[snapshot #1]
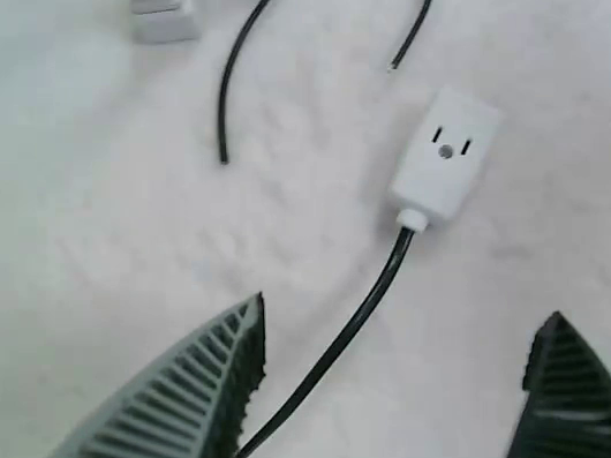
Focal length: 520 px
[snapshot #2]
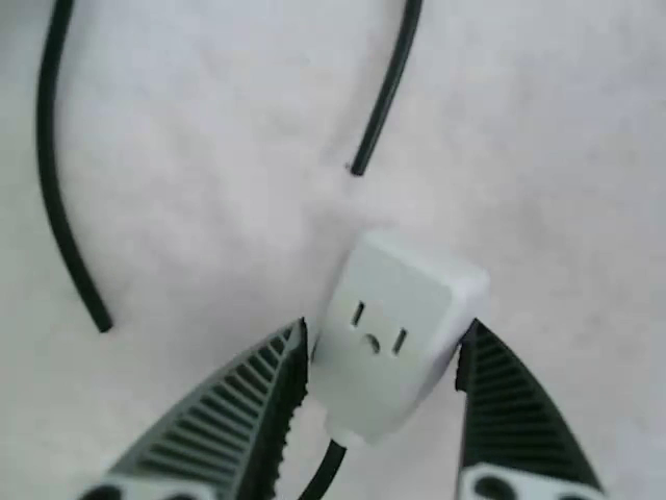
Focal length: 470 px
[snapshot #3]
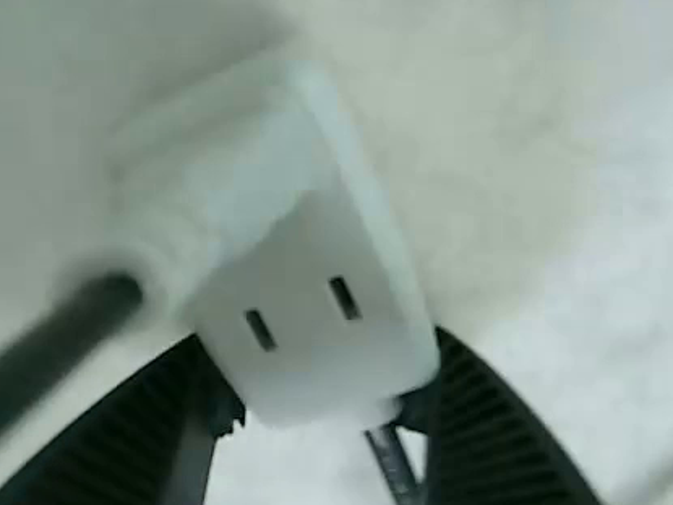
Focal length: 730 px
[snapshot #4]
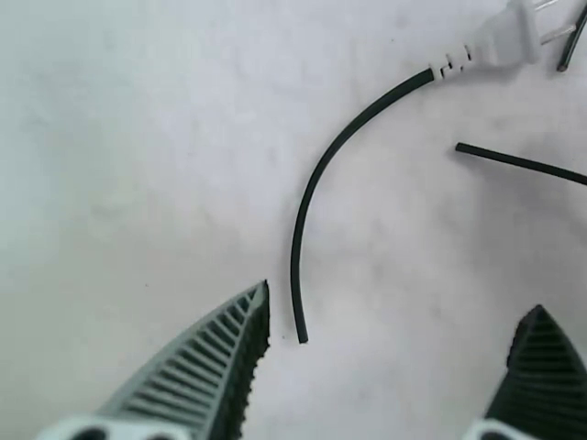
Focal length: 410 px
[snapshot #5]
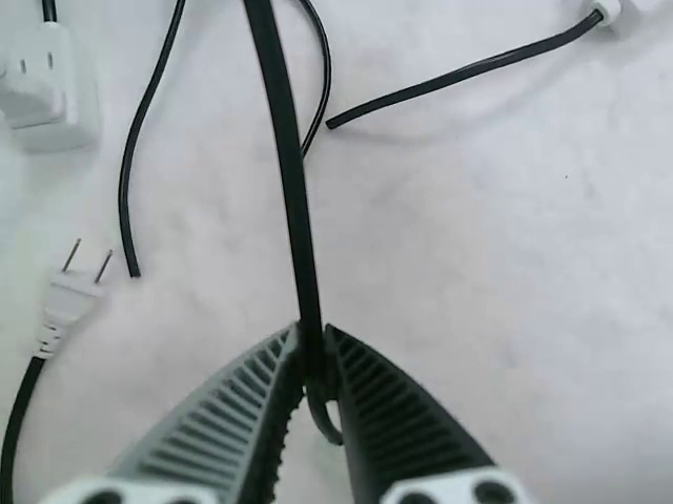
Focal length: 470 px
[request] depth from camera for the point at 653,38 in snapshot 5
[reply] The point at 653,38 in snapshot 5 is at a depth of 211 millimetres.
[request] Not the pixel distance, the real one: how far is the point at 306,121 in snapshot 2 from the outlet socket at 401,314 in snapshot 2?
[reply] Going straight from the point at 306,121 in snapshot 2 to the outlet socket at 401,314 in snapshot 2 covers 54 millimetres.
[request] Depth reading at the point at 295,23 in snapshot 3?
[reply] The point at 295,23 in snapshot 3 lies at roughly 98 millimetres from the camera.
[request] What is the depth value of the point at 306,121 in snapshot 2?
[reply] In camera coordinates, the point at 306,121 in snapshot 2 has a depth of 119 millimetres.
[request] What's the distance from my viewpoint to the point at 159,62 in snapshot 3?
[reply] The distance from the camera to the point at 159,62 in snapshot 3 is 98 millimetres.
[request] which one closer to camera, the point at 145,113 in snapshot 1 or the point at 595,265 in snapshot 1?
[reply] Of the point at 145,113 in snapshot 1 and the point at 595,265 in snapshot 1, the camera is closer to the point at 595,265 in snapshot 1.
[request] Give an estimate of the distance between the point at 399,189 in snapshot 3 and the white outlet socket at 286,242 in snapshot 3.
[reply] The direct distance between the point at 399,189 in snapshot 3 and the white outlet socket at 286,242 in snapshot 3 works out to 19 millimetres.
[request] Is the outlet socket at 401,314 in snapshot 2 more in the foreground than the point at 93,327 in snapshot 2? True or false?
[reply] True.
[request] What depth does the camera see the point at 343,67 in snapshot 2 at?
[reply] The distance from the camera to the point at 343,67 in snapshot 2 comes out to 114 millimetres.
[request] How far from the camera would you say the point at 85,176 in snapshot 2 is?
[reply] The camera is separated from the point at 85,176 in snapshot 2 by 127 millimetres.
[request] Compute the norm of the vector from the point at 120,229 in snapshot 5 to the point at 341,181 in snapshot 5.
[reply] Going straight from the point at 120,229 in snapshot 5 to the point at 341,181 in snapshot 5 covers 108 millimetres.
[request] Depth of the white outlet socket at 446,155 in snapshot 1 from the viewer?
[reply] The camera sees the white outlet socket at 446,155 in snapshot 1 at a depth of 221 millimetres.
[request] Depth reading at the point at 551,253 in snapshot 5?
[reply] In camera coordinates, the point at 551,253 in snapshot 5 has a depth of 202 millimetres.
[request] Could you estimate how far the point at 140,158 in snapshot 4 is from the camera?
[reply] Measured from the camera, the point at 140,158 in snapshot 4 is 174 millimetres away.
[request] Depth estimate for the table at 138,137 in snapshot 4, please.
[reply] From the lens, the table at 138,137 in snapshot 4 is about 175 millimetres away.
